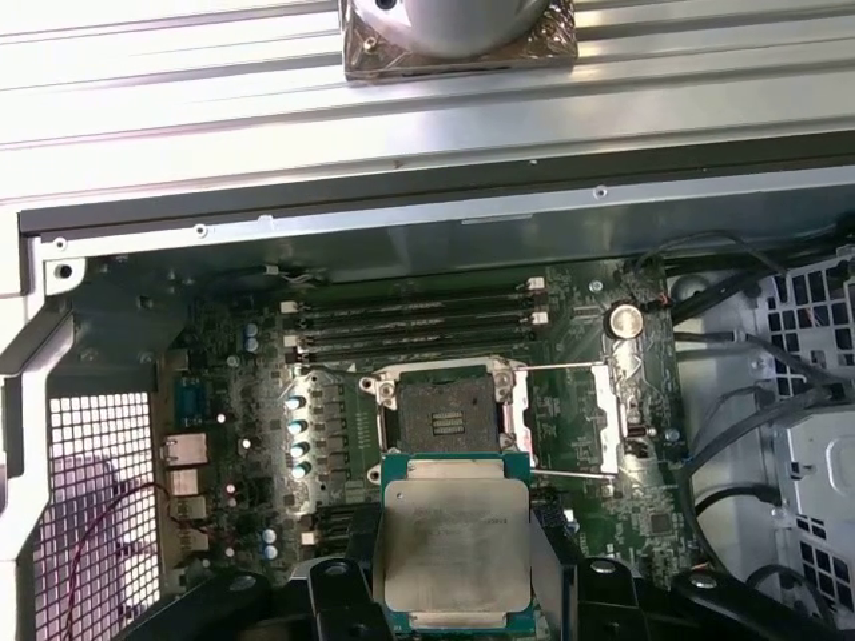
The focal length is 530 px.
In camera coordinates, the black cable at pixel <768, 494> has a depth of 321mm.
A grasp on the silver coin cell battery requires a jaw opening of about 23mm.
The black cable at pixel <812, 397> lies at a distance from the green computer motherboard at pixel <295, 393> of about 274mm.
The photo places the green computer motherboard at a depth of 325mm.
